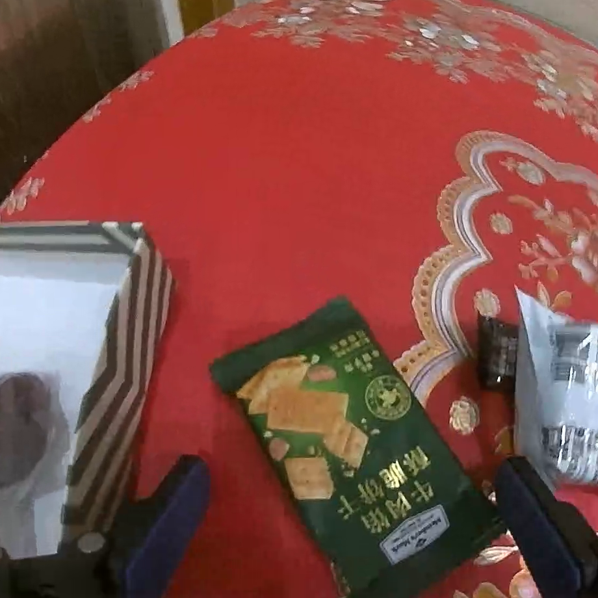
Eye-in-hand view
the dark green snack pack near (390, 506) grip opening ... 4.6 cm
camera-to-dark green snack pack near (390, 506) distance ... 10.7 cm
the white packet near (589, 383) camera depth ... 10.4 cm
